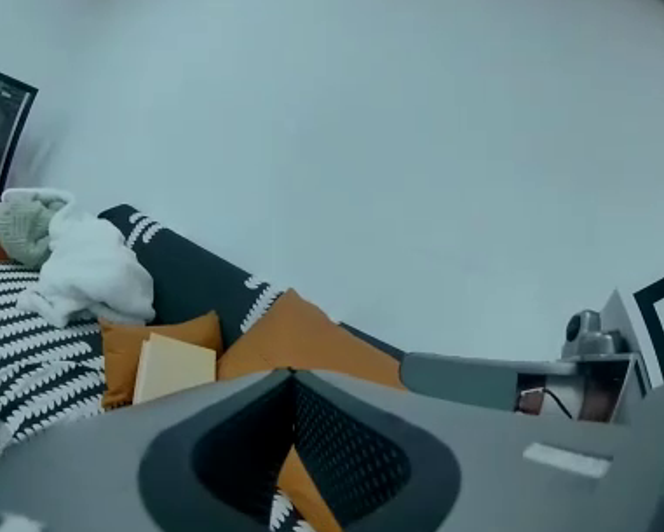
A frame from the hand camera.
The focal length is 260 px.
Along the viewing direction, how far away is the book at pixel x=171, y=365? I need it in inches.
About 17.2 in from the camera.
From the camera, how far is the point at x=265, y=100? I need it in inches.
31.8 in.
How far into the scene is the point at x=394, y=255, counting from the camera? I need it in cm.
Looks like 75.7 cm.
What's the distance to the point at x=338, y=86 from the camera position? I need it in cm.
Roughly 76.1 cm.
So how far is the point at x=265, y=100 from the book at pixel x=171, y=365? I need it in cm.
My estimate is 87.4 cm.
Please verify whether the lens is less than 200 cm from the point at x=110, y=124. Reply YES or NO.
YES
